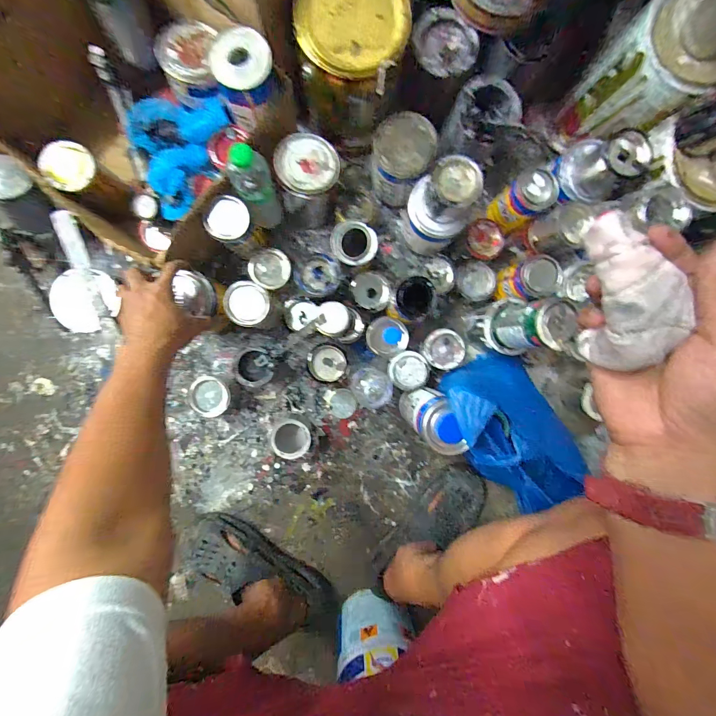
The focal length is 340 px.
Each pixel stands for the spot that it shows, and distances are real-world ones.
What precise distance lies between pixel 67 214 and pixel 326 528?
2.362 ft

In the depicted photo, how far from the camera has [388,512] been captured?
0.706 m

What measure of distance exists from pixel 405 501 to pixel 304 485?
0.213 metres

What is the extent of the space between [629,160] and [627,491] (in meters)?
0.524

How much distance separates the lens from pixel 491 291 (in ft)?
2.110

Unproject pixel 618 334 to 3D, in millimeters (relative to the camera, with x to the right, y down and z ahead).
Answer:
(166, -15, 218)

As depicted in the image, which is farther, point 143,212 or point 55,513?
point 143,212

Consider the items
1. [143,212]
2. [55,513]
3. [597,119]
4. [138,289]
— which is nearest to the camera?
[55,513]

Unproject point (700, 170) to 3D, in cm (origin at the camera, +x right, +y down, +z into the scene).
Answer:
(50.3, -27.6, 50.3)

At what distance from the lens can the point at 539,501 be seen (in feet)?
1.612

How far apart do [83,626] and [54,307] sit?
1.755 feet

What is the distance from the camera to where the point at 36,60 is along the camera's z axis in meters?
0.539

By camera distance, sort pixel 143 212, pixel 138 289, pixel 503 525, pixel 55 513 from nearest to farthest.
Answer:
pixel 55 513 → pixel 503 525 → pixel 138 289 → pixel 143 212

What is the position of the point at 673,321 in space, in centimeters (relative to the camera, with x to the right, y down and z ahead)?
(19.7, -2.3, 21.3)

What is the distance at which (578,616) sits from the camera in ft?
0.980

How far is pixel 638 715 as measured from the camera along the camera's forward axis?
263mm

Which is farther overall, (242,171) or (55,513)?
(242,171)

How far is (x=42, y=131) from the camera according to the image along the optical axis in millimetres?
580

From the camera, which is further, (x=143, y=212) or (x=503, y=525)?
(x=143, y=212)

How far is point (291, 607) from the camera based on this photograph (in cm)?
61.9

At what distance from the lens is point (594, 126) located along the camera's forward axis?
61.2 centimetres

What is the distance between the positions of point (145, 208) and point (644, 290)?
0.644 meters

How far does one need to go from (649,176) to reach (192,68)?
732 mm
